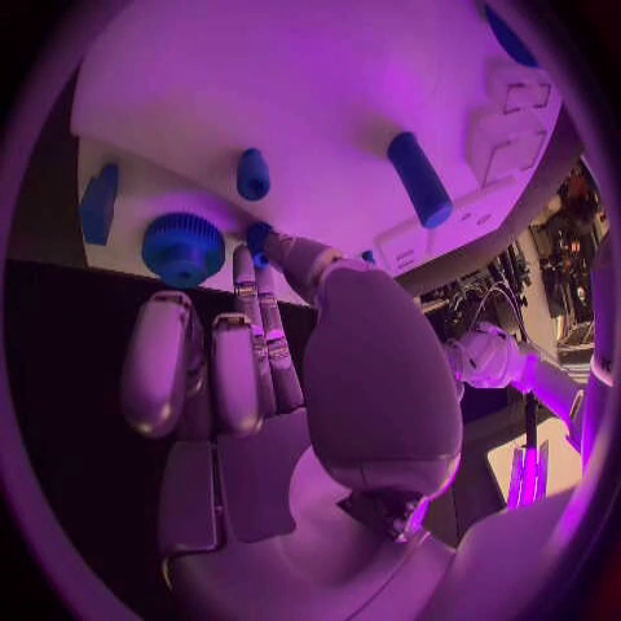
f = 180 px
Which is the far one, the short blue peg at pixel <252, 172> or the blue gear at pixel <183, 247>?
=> The blue gear.
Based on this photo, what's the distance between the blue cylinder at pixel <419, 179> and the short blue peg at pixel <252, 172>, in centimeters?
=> 7.1 centimeters.
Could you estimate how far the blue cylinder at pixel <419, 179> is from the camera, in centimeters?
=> 5.9 centimeters.
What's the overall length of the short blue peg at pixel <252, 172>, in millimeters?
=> 20 millimeters.
